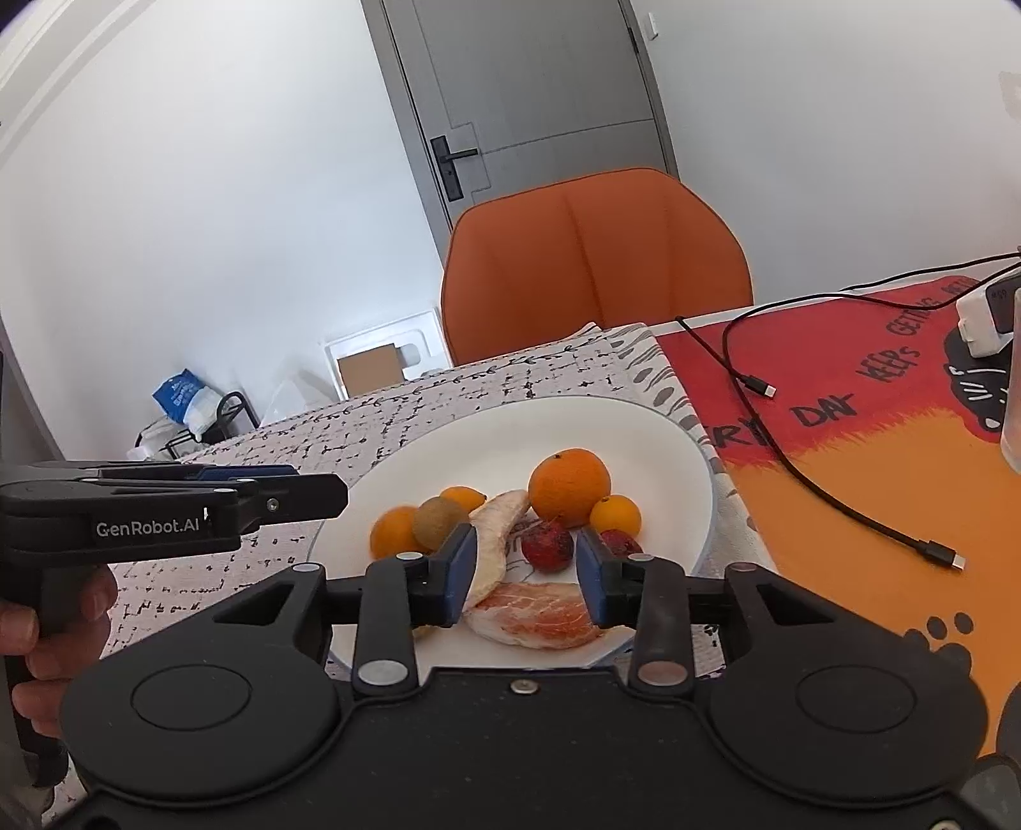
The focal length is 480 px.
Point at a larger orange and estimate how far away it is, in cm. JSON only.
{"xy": [568, 482], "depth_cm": 23.4}
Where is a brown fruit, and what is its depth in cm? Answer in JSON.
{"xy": [438, 517], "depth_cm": 23.5}
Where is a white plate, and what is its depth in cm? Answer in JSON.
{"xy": [491, 451], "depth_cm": 30.2}
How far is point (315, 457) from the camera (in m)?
0.410
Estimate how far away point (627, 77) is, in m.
1.305
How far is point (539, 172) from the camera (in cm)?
146.9
